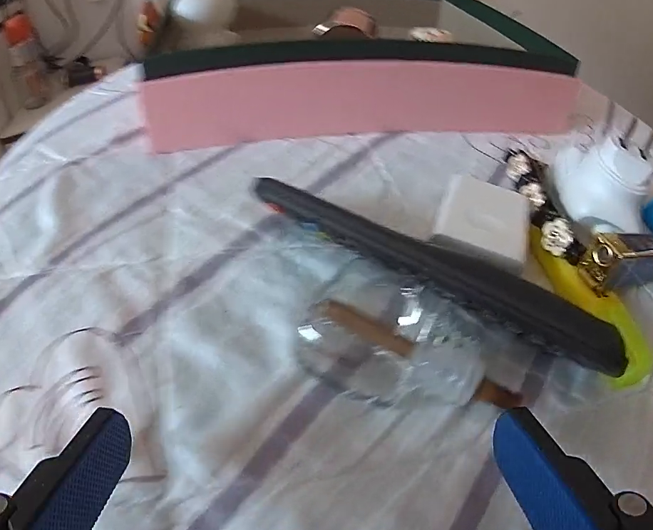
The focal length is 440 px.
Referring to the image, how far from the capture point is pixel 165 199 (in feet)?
0.66

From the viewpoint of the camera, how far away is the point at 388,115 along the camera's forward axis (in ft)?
0.82

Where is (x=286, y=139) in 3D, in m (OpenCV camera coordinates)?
(-0.023, -0.072, 0.244)

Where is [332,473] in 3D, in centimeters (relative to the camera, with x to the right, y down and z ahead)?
(0.2, 5.9, 11.6)

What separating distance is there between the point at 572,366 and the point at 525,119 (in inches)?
7.41

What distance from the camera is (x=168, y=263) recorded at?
0.17 metres

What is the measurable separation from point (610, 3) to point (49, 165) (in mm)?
2000

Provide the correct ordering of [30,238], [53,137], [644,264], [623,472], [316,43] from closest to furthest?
[623,472]
[644,264]
[30,238]
[316,43]
[53,137]

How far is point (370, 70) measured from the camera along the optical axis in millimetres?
227

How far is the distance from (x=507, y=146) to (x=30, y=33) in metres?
1.11

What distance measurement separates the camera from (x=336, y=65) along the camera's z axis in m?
0.22

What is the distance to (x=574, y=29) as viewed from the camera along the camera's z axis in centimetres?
136.9

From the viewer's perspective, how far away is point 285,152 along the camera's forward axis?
0.23m

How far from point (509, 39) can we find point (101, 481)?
0.39 m

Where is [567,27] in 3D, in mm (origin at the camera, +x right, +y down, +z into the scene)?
(957, -947, 1360)

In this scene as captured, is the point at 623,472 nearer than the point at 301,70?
Yes

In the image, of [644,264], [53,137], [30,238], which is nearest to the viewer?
[644,264]

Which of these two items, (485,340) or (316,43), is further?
(316,43)

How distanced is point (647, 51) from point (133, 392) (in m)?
2.32

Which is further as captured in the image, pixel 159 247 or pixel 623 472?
pixel 159 247

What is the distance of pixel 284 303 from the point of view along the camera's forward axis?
160mm

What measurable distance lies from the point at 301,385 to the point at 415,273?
0.167 ft

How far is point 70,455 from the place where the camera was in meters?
0.08
